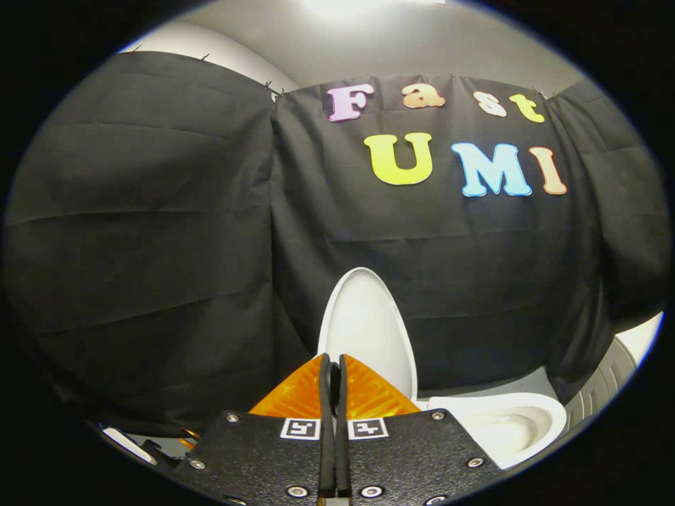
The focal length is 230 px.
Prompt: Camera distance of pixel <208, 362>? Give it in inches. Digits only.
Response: 26.1

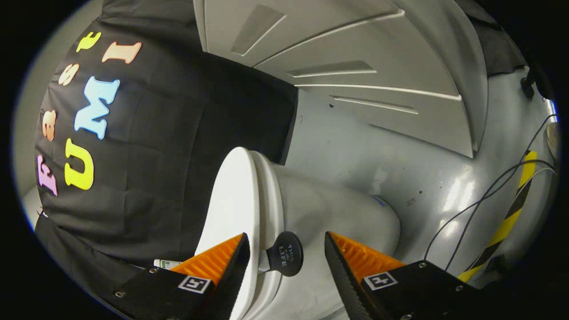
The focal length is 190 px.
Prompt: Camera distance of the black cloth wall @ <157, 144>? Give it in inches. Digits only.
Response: 31.0

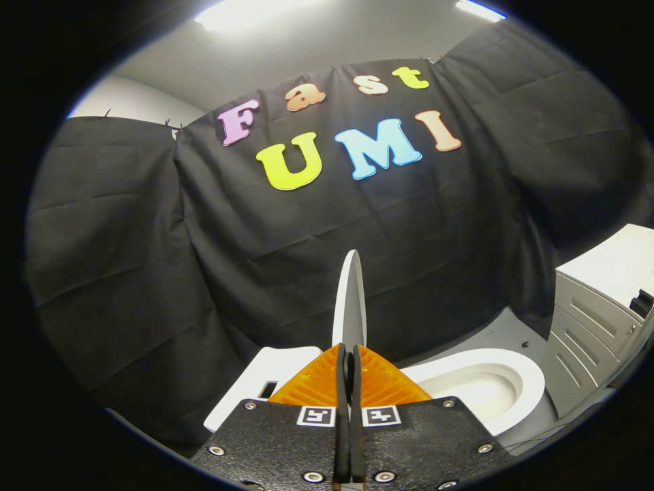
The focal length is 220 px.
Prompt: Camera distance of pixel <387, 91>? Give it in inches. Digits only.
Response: 37.1

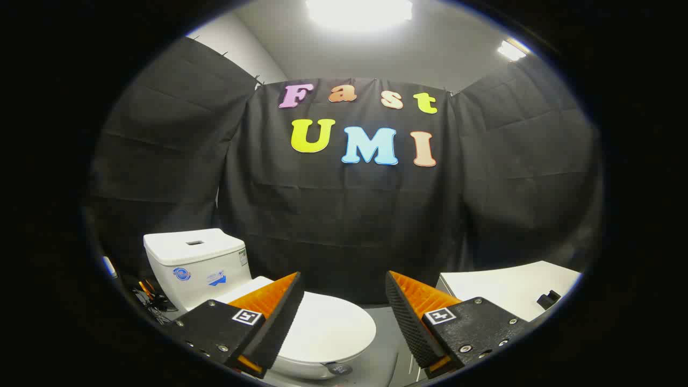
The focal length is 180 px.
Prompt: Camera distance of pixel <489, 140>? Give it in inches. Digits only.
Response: 31.9

